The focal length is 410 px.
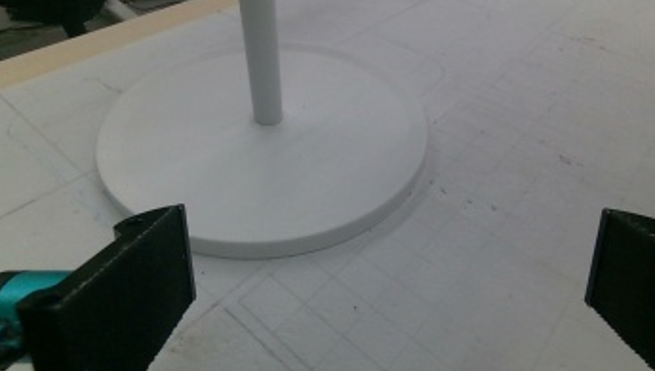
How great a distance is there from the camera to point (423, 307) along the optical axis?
19.2cm

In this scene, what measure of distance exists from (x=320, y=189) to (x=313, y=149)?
0.035m

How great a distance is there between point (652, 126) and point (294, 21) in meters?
0.319

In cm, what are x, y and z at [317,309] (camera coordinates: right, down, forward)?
(-0.5, 5.8, 19.2)

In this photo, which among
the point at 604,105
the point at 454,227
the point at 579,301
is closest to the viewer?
the point at 579,301

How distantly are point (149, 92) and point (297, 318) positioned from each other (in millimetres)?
203

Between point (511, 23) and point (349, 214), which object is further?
point (511, 23)

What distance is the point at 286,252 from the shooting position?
21.1 centimetres

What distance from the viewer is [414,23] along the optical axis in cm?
41.3

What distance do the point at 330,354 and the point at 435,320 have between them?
5.1 cm

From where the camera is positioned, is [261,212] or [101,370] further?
[261,212]

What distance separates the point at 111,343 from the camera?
6.8 cm

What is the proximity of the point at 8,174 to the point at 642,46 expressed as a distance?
53.4 cm

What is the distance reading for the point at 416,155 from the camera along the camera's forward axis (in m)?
0.255

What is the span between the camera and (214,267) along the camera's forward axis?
0.208 m

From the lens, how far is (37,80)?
0.329 m

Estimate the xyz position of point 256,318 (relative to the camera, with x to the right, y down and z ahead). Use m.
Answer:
(-0.032, 0.061, 0.189)

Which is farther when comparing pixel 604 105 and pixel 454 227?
pixel 604 105

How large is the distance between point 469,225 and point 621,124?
172 mm

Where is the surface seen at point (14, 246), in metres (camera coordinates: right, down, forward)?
(-0.160, 0.031, 0.217)

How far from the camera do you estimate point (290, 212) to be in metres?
0.221

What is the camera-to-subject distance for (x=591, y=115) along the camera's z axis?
30.7cm

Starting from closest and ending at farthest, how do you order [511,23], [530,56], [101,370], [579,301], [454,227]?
[101,370] → [579,301] → [454,227] → [530,56] → [511,23]
